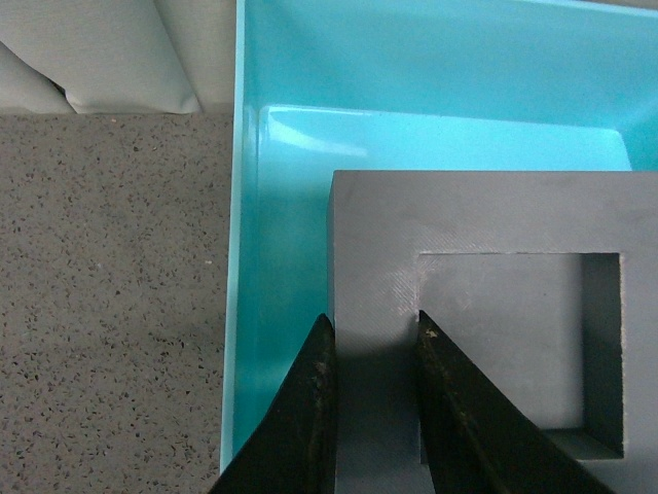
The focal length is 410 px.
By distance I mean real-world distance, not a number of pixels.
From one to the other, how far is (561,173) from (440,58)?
183 mm

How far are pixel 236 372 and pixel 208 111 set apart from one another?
213 mm

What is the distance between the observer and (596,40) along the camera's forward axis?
0.804ft

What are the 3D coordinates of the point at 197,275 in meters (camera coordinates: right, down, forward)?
(-0.079, 0.013, 0.250)

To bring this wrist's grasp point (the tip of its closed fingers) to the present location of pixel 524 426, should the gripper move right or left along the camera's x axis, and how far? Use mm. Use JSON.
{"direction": "right", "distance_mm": 21}

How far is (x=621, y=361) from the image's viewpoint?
9.8 cm

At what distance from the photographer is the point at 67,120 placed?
10.45 inches

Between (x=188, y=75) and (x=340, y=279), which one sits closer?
(x=340, y=279)

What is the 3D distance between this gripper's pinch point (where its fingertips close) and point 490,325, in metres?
0.032

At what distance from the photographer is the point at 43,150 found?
0.258m

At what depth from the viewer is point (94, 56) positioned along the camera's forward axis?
0.695ft

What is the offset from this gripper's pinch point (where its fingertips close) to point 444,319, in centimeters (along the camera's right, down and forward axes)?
(1.9, -0.2, 0.2)

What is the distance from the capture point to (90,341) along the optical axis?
8.99 inches

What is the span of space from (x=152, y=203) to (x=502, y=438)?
0.248m

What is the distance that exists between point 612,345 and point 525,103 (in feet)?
0.828

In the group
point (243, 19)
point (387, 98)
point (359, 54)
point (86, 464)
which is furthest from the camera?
point (387, 98)

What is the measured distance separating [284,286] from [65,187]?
0.150 m

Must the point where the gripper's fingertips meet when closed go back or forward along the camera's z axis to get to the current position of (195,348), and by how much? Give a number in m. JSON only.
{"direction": "forward", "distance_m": 0.135}

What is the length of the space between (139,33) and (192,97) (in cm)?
6.6

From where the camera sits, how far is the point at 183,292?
24.5 cm

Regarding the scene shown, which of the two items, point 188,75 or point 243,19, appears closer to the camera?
point 243,19

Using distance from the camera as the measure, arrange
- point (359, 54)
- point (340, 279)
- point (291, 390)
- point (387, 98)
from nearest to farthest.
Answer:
point (291, 390)
point (340, 279)
point (359, 54)
point (387, 98)

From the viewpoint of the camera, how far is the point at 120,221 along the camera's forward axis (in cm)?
25.2

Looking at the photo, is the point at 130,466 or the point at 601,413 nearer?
the point at 601,413

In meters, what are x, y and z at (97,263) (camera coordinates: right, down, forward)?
(-0.137, 0.006, 0.242)

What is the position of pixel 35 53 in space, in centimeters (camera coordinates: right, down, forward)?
(-14.5, -9.9, 20.2)

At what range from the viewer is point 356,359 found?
0.302 feet
